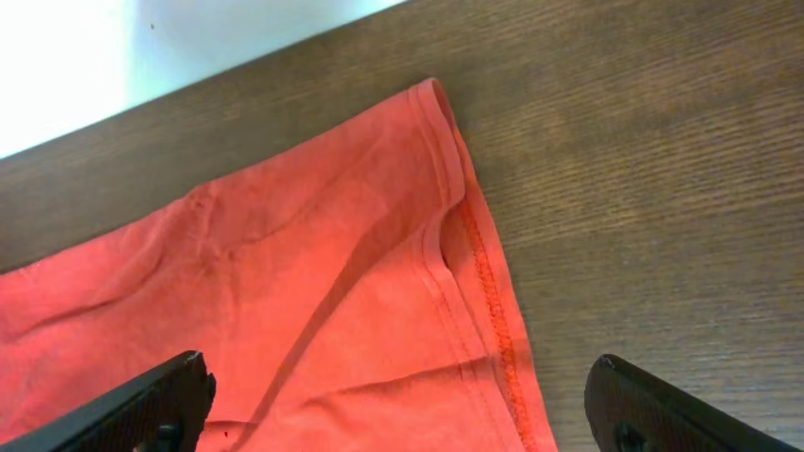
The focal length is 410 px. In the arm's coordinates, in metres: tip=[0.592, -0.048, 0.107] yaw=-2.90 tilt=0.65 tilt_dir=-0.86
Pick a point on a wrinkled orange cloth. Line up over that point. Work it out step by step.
Wrinkled orange cloth: pixel (317, 270)
Going straight down, the gripper lands at: (471, 327)
Error right in the picture: about -0.086 m
Error up in the picture: about 0.027 m
Picture right, in the arm's axes = (cos(yaw), sin(yaw)) = (cos(-2.90), sin(-2.90)) = (-0.971, -0.239)
Picture up, in the arm's axes = (-sin(yaw), cos(yaw)) = (0.239, -0.971)
Move = error right * picture right + error up * picture up = -0.086 * (-0.971, -0.239) + 0.027 * (0.239, -0.971) = (0.090, -0.006) m
New position = tip + move = (0.592, -0.048) + (0.090, -0.006) = (0.682, -0.054) m
Distance to move = sqrt(0.090^2 + (-0.006)^2) = 0.090 m
Lined up already (within 0.02 m)? 0.090 >= 0.02, so no
